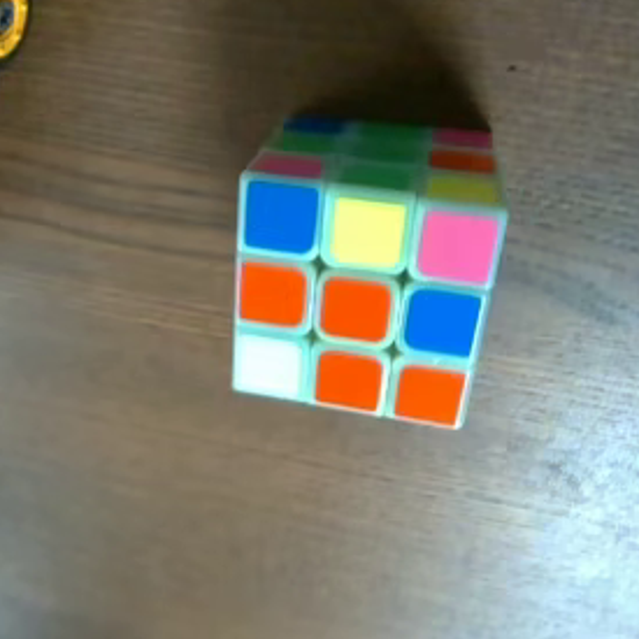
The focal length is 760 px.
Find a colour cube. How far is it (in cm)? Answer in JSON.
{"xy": [372, 203], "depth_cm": 15.6}
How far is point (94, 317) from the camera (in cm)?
25.4
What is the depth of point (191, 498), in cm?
28.0
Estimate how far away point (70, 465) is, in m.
0.287
